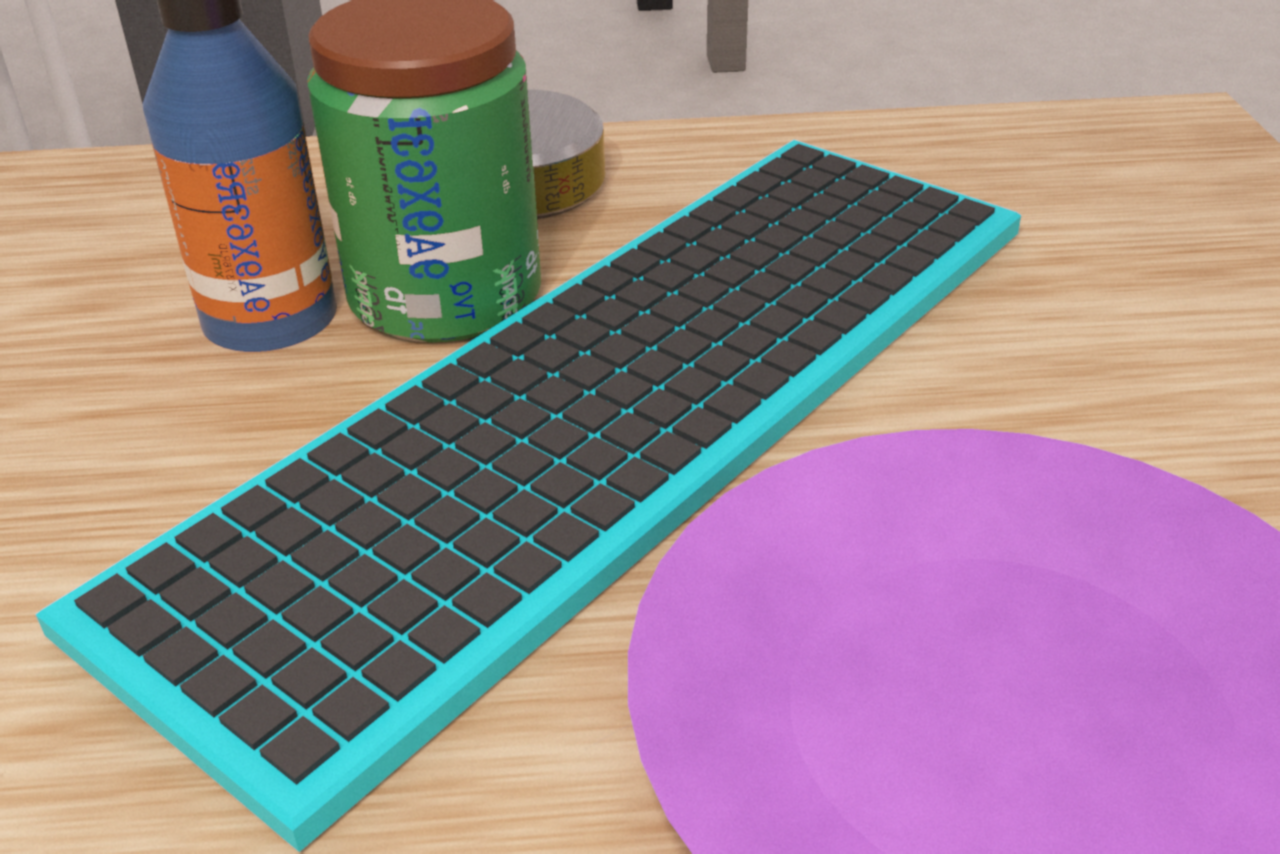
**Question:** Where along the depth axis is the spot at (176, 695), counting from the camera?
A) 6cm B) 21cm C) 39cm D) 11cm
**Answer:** C

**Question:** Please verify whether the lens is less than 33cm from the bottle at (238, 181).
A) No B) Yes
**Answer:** A

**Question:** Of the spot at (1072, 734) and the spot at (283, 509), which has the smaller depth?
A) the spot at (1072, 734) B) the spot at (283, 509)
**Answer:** A

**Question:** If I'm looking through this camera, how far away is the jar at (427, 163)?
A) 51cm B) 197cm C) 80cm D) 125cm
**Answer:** A

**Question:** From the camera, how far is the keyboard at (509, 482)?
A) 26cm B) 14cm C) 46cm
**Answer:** C

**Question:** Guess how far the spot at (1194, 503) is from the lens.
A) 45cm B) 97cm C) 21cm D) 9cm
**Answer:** A

